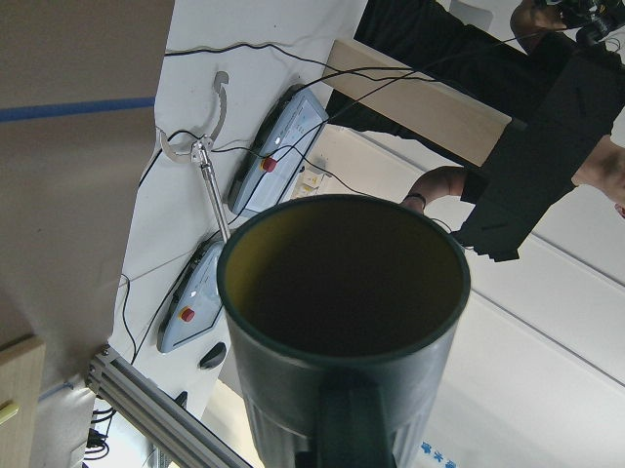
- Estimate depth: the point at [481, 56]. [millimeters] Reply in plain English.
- The estimated depth of the point at [481, 56] from the camera is 1258 millimeters.
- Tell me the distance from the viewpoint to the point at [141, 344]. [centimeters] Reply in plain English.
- From the viewpoint of this photo, the point at [141, 344] is 96.9 centimeters away.
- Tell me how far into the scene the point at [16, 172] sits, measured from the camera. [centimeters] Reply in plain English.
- The depth of the point at [16, 172] is 37.1 centimeters.
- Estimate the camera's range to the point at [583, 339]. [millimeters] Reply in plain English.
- Measured from the camera, the point at [583, 339] is 2199 millimeters away.
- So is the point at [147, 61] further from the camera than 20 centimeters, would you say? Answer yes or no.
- Yes.
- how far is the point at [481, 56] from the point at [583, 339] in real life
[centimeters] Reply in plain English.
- In the real scene, the point at [583, 339] and the point at [481, 56] are separated by 161.5 centimeters, point to point.
